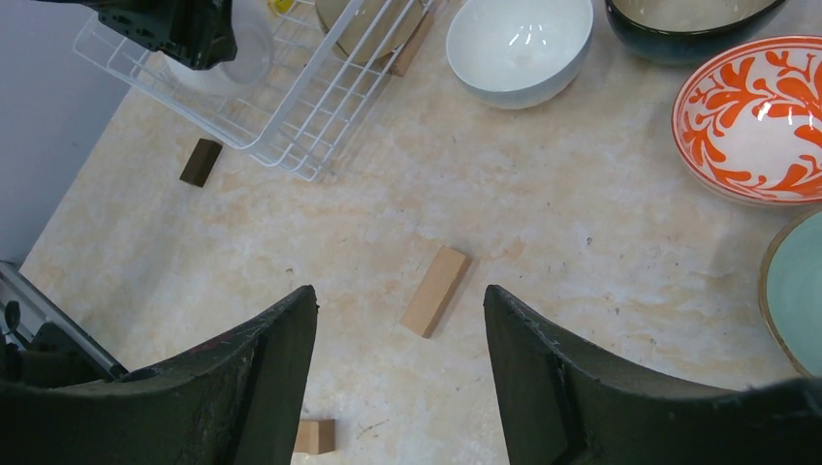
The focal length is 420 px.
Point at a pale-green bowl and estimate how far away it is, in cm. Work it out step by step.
Location: (800, 292)
Opposite edges: (790, 222), (790, 359)
Apparent size = 359 - 222 = 137 px
Actual size: about 7.4 cm
Depth = focal length * actual size / apparent size = 420 * 7.4 / 137 = 22.7 cm
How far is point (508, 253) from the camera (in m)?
0.345
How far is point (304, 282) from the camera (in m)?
0.414
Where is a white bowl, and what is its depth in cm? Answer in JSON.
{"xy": [244, 48], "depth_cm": 37.4}
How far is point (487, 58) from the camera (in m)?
0.380
